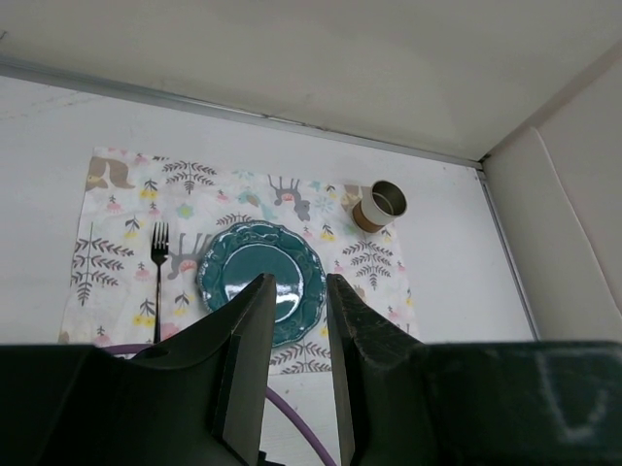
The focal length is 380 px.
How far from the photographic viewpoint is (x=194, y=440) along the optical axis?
0.201ft

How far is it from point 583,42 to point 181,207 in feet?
2.618

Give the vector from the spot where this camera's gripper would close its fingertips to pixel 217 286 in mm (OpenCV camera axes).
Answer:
(-136, 55, 410)

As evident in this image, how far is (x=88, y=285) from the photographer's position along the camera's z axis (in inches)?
19.70

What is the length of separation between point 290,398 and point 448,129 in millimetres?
694

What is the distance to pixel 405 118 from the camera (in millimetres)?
836

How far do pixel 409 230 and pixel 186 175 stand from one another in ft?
1.472

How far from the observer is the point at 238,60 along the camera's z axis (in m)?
0.645

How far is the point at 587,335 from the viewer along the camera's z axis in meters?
0.770

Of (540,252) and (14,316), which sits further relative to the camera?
(540,252)

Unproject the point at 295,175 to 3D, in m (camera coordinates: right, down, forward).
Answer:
(-0.034, -0.121, 0.728)

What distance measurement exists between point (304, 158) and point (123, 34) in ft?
1.184

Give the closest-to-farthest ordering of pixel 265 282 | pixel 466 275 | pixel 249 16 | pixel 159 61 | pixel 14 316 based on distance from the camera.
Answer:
pixel 265 282 → pixel 14 316 → pixel 249 16 → pixel 159 61 → pixel 466 275

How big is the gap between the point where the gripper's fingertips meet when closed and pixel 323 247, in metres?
0.532

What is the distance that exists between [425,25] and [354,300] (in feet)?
2.201

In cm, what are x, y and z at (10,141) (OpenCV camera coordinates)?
(-43.3, -13.9, 53.7)

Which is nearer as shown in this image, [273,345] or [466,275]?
[273,345]

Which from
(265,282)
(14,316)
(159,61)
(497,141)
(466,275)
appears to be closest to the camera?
(265,282)

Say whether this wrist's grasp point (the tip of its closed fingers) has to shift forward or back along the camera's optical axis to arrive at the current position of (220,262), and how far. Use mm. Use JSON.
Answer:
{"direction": "forward", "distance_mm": 426}

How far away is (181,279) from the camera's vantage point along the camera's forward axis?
0.552 meters

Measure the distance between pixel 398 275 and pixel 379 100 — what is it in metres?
0.358

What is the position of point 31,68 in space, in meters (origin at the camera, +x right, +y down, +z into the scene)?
(-0.447, -0.269, 0.596)

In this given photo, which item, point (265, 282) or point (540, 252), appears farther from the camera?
point (540, 252)

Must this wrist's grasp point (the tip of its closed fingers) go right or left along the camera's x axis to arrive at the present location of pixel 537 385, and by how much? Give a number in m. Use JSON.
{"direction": "right", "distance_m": 0.025}

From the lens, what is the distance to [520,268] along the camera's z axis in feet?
2.964

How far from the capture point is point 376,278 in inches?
27.56

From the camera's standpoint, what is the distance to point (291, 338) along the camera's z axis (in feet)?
1.876
